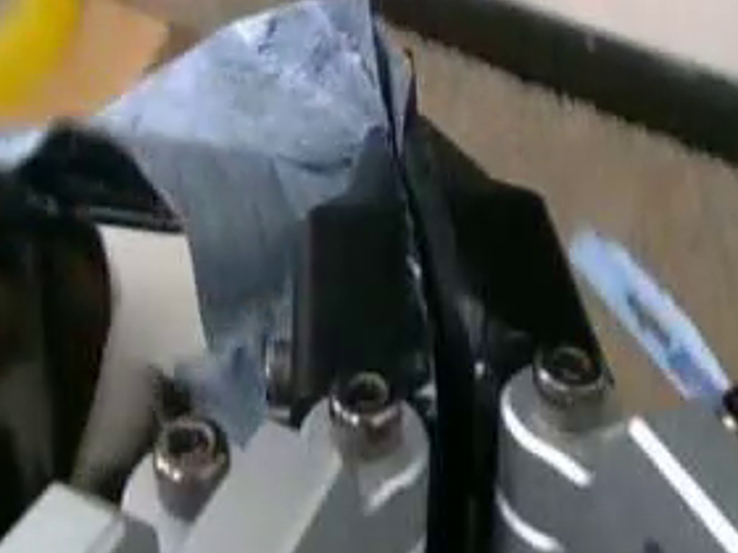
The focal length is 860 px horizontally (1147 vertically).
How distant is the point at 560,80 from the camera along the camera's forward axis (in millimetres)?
537

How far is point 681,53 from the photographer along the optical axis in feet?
1.563

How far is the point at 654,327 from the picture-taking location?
0.484 m

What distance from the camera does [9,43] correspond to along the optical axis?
0.563 metres

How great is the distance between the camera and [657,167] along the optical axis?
1.693ft

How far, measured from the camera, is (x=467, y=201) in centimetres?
12.0
